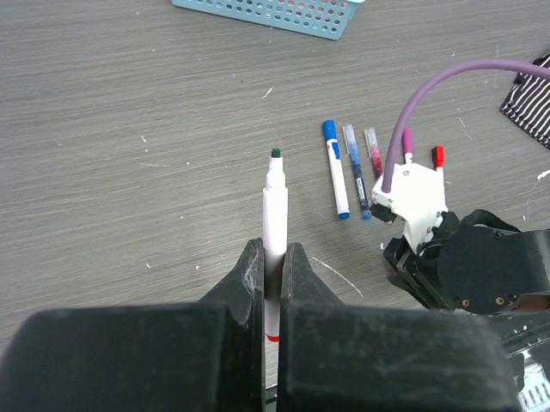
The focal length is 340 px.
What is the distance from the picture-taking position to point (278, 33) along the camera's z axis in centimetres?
52.7

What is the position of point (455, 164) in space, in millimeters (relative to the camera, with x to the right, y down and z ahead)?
(270, -65, 502)

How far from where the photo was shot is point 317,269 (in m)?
0.421

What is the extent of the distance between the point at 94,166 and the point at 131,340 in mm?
444

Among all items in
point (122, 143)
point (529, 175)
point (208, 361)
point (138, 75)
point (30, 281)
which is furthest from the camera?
point (529, 175)

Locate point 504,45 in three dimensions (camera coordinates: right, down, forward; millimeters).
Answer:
(413, -291, 598)

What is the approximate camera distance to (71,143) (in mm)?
422

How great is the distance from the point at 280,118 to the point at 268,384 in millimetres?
341

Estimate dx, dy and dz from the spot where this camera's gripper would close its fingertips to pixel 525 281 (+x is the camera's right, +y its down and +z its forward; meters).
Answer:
(0.146, 0.026, 0.041)

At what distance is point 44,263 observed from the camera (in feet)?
1.229

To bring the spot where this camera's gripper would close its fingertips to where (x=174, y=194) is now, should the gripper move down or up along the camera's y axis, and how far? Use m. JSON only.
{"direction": "up", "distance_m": 0.034}

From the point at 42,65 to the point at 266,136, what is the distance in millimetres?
317

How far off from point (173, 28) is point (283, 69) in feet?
0.577

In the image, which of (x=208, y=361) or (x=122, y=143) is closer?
(x=208, y=361)

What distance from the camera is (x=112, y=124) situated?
43.8 cm

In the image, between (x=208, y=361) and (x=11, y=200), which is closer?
(x=208, y=361)

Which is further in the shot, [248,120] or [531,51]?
[531,51]

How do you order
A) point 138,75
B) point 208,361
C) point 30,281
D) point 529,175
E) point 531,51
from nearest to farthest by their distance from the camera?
point 208,361
point 30,281
point 138,75
point 529,175
point 531,51

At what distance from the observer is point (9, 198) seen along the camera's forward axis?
1.282 feet

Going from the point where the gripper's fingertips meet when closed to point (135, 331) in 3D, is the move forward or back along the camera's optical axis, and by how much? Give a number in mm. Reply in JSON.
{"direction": "back", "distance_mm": 116}

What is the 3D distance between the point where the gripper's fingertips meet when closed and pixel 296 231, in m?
0.284

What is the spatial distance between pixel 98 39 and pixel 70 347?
560 mm

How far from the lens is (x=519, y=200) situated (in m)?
0.500

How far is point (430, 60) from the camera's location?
56.0 cm

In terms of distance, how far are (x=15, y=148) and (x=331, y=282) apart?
42.5cm

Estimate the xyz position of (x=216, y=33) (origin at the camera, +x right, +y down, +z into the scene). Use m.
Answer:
(-0.090, -0.265, 0.509)

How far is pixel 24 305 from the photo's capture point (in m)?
0.359
